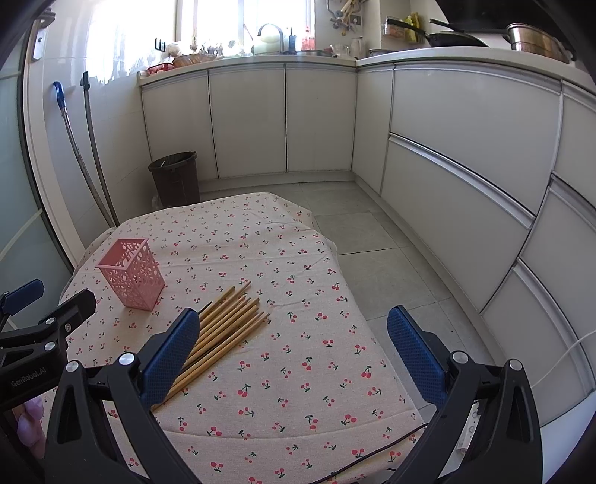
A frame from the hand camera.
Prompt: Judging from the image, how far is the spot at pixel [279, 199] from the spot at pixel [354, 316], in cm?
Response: 40.9

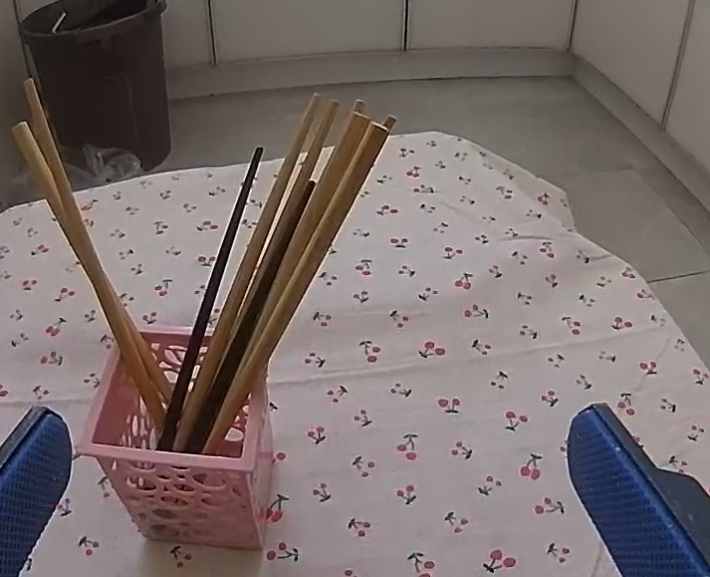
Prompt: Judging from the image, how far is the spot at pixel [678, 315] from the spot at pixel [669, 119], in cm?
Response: 41.9

